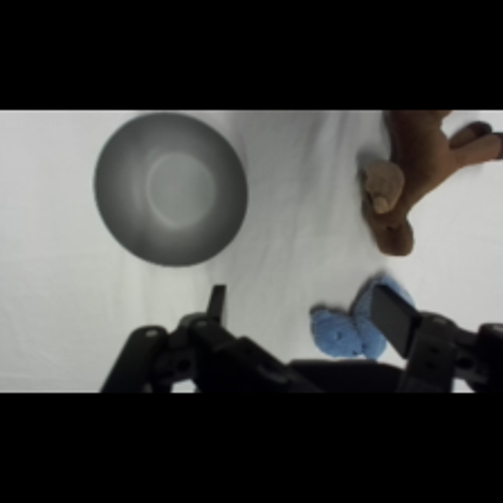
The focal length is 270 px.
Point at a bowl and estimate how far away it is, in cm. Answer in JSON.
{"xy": [171, 187], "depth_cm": 36.3}
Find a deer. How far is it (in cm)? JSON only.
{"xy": [421, 169], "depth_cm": 31.6}
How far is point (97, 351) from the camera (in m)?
0.439
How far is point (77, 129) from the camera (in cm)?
34.4
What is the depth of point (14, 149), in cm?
35.0
